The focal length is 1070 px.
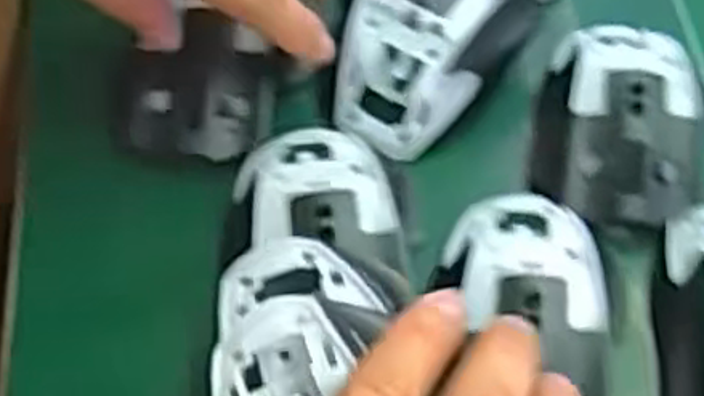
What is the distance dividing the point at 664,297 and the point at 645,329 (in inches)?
0.66

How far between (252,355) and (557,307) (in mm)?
108

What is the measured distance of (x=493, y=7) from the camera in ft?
1.485

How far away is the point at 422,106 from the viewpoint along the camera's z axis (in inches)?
17.93

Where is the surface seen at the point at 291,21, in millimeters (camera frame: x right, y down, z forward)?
(-22, -67, 426)

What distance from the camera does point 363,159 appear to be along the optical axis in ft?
1.407

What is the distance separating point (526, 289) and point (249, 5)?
0.484ft

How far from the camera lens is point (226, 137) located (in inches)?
18.11

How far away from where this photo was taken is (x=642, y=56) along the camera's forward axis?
0.445 metres

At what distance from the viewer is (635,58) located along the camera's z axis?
0.446 m

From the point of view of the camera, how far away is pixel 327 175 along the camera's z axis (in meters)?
0.423

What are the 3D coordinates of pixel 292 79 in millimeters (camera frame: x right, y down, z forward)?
(-25, -51, 485)

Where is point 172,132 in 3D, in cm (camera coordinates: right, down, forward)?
(-7.4, -2.7, 47.1)

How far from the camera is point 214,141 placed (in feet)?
1.503

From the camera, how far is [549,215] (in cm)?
41.9

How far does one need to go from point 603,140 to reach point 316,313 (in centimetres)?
15.3
